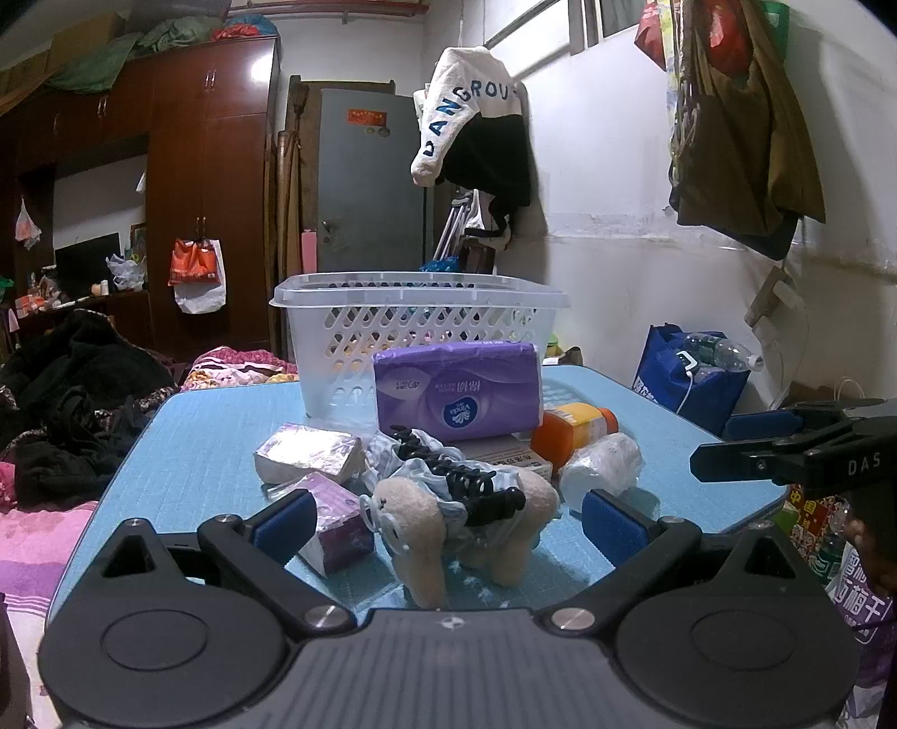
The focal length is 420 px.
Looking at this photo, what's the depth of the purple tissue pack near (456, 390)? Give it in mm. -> 290
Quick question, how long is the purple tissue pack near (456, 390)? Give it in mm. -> 119
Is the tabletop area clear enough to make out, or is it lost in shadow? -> The tabletop is lit well enough to make out the items on it clearly.
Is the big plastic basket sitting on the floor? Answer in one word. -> No
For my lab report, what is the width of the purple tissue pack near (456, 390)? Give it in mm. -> 69
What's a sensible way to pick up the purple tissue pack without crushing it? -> Grip its sides gently.
